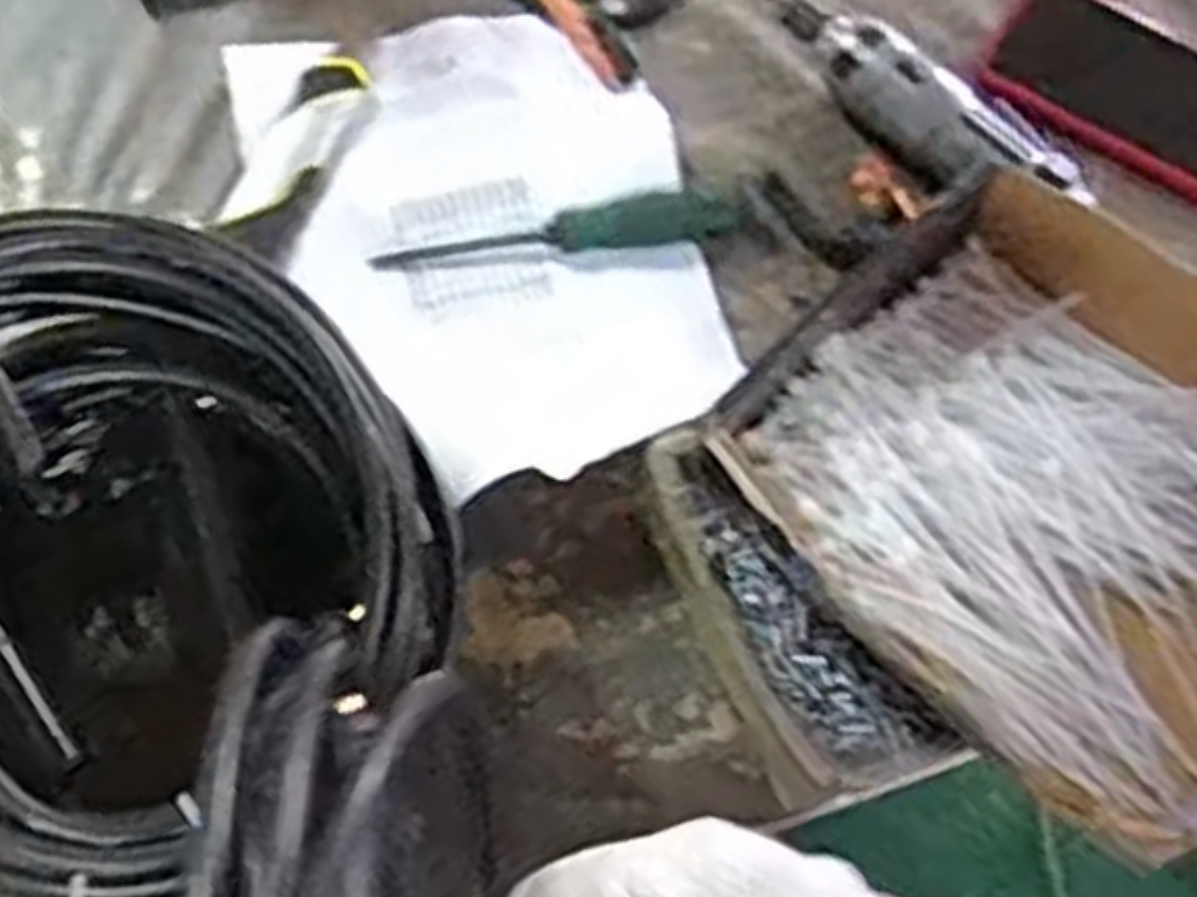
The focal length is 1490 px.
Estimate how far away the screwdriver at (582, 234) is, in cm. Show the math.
Edges: (368, 263), (744, 206)
True size parallel to the image plane ~ 18.6 cm
Apparent size = sqrt((744 - 368)**2 + (263 - 206)**2) = 380 px
Distance from the camera = focal length * true size / apparent size = 1490 * 18.6 / 380 = 72.9 cm
